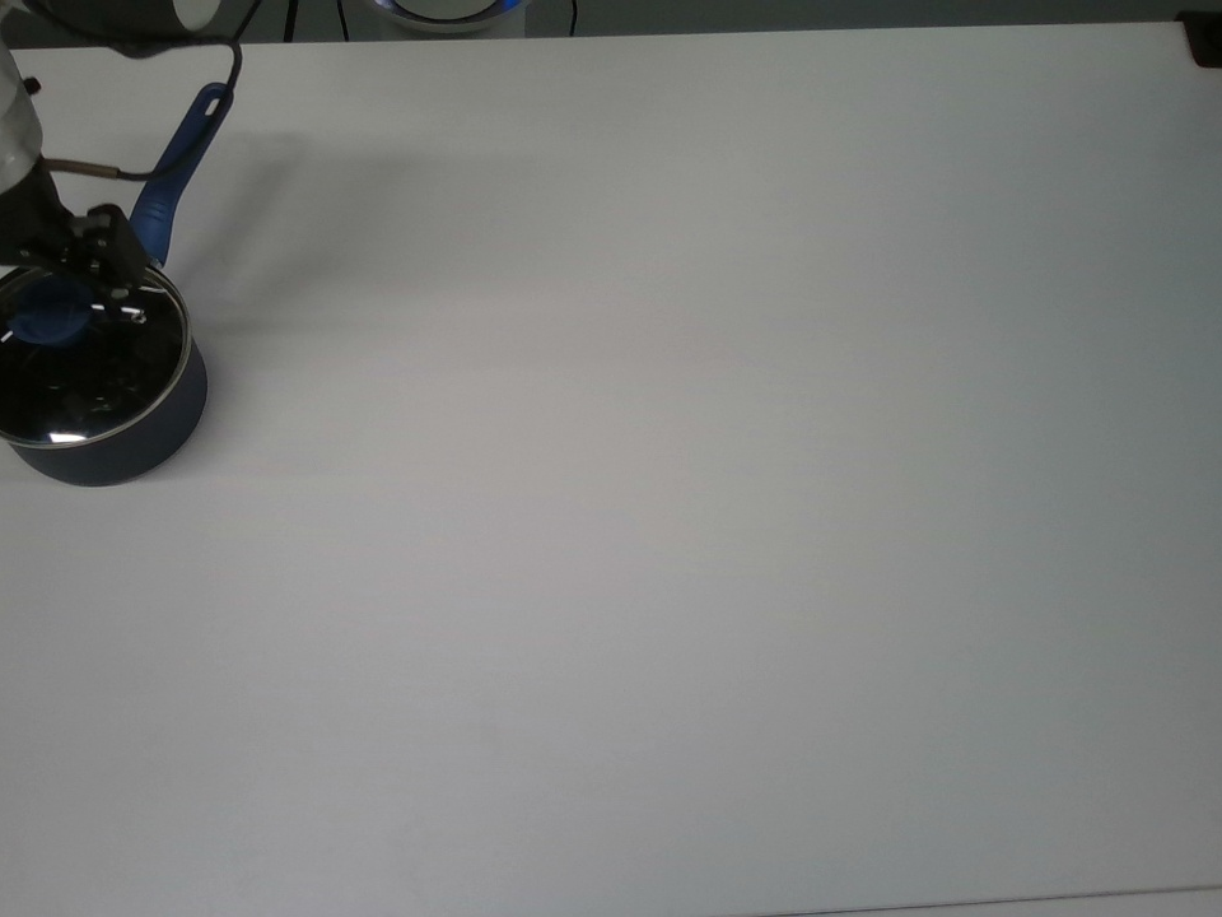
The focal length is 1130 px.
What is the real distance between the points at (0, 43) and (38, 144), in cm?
6.0
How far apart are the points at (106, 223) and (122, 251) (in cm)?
2.2
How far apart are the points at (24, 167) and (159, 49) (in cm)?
11.1
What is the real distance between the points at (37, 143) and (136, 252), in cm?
12.2
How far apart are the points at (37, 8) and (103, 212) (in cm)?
15.3
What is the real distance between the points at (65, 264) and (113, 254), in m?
0.035
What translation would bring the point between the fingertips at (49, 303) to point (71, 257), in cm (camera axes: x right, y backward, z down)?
3.8, 5.2, -2.3
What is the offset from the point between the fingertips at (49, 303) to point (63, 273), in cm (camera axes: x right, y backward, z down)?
3.7, 6.4, -1.1
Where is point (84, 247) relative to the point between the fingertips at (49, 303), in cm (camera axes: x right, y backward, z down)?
4.7, 5.3, -3.0
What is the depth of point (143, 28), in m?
0.578
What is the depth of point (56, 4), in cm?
57.7
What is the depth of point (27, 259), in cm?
72.0
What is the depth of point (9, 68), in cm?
60.4
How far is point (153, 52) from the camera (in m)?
0.601
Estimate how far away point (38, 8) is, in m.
0.589
